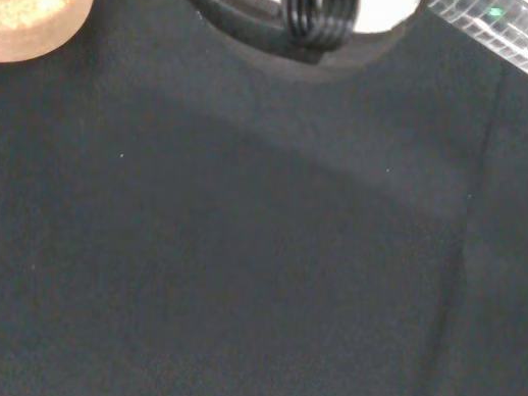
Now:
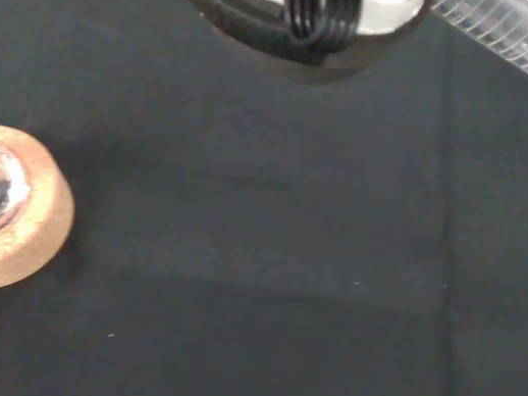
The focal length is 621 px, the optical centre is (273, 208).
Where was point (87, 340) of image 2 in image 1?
[92, 152]
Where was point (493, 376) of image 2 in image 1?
[491, 292]
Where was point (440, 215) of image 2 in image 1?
[485, 122]
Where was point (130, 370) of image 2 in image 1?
[136, 199]
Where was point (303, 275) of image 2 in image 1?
[336, 146]
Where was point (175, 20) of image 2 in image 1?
out of view
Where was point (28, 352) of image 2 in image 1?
[20, 148]
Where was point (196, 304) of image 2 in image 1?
[219, 146]
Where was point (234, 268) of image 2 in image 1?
[267, 119]
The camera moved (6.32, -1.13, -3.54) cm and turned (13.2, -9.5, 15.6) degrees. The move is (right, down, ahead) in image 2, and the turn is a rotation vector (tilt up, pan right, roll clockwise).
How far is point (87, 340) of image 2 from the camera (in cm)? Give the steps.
Match in image 1: (92, 152)
Lens distortion: small
With the camera's turn undone = (92, 152) rotated by (-13.2, 9.5, -15.6) degrees = (208, 330)
Disparity in x = 208 - 87 = 121 px
Pixels from centre = 208 - 273 = -65 px
Depth = (focal length * move right - pixels from centre * move ahead) / disparity = (621 * 6.32 - (-65) * (-3.54)) / 121 = (3924.72 - 230.1) / 121 = 3694.62 / 121 = 30.5 cm
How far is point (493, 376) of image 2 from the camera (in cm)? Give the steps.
Match in image 1: (491, 292)
Lens distortion: small
With the camera's turn undone = (491, 292) rotated by (-13.2, 9.5, -15.6) degrees = (667, 370)
Disparity in x = 667 - 493 = 174 px
Pixels from centre = 667 - 273 = 394 px
Depth = (focal length * move right - pixels from centre * move ahead) / disparity = (621 * 6.32 - 394 * (-3.54)) / 174 = (3924.72 - (-1394.76)) / 174 = 5319.48 / 174 = 30.6 cm
